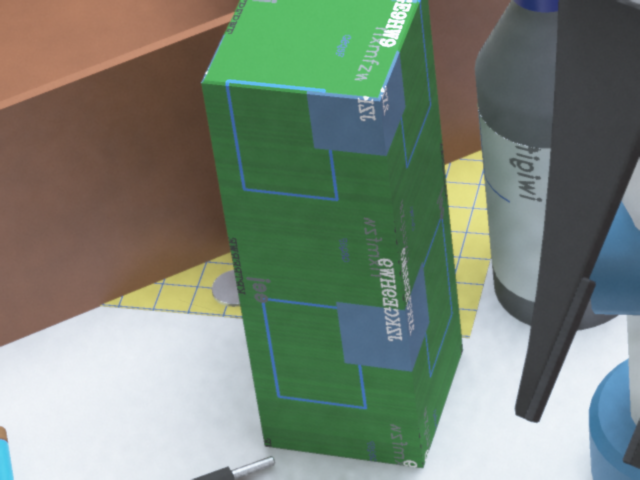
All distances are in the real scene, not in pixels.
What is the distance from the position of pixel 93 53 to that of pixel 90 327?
0.589 ft

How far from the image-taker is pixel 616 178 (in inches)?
24.41

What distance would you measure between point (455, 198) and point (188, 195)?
12.0cm

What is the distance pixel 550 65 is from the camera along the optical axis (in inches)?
41.98

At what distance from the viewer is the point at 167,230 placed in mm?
1181

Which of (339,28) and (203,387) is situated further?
(203,387)

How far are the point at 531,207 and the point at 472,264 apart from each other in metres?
0.083

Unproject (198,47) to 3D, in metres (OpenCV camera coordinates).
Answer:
(-0.049, -0.077, 1.130)

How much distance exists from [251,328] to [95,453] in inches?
3.88

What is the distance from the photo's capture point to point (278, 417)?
110.5cm

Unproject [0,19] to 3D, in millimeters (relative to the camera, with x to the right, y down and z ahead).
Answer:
(-152, -105, 1338)

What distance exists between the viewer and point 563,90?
62.6 cm

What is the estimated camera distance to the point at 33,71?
4.286 ft

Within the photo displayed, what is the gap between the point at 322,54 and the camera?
99.5 cm

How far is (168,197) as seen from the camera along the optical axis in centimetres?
117.1

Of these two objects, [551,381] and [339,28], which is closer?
[551,381]

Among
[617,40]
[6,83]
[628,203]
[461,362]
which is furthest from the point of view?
[6,83]

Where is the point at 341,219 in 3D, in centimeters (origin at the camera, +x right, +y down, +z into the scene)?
(0.8, -0.7, 102.0)

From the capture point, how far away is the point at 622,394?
1.073 metres

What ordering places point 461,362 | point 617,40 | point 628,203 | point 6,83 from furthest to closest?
1. point 6,83
2. point 461,362
3. point 628,203
4. point 617,40

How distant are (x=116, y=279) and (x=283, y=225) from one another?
6.78 inches

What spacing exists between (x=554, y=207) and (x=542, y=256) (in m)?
0.011
